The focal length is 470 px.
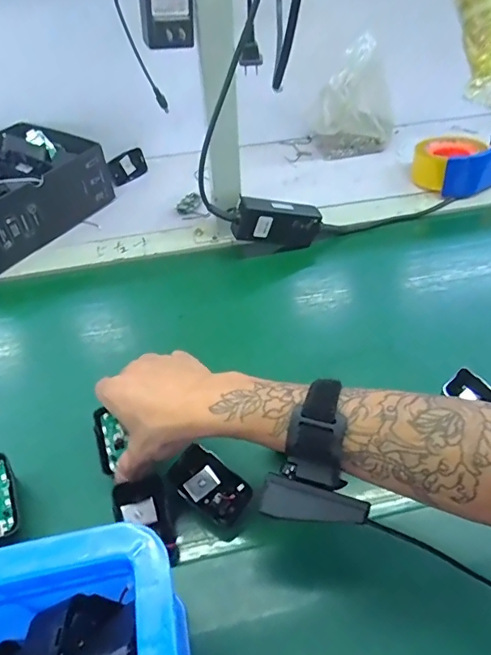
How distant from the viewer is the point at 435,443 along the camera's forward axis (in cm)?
26.9

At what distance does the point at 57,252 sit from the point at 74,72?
40.1 cm

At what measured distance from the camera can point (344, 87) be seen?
717 millimetres

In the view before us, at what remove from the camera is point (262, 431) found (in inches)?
11.89

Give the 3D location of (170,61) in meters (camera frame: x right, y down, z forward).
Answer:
(-0.116, -0.412, 0.720)

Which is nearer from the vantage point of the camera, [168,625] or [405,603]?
[168,625]

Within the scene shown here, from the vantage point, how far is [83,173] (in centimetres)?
67.6

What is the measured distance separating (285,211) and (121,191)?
11.95 inches

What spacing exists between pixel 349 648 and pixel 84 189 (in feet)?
2.110

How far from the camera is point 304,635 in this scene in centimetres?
35.8

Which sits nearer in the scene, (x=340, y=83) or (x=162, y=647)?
(x=162, y=647)

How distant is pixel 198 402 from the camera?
1.047 feet

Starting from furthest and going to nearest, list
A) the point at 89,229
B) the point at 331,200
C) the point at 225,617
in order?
the point at 331,200 → the point at 89,229 → the point at 225,617

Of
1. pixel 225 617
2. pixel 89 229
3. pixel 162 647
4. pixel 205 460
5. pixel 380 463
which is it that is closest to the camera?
pixel 162 647

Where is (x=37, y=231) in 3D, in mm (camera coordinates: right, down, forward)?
(-288, -133, 645)

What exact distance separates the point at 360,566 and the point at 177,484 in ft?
0.530

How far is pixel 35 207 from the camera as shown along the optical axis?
629 mm

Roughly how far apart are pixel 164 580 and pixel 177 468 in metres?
0.163

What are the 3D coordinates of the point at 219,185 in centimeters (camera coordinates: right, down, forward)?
(-3.4, -18.1, 59.3)

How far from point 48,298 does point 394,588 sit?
692 millimetres

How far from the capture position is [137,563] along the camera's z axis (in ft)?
0.791

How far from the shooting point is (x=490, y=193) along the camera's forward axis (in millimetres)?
775

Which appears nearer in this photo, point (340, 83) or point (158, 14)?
point (158, 14)
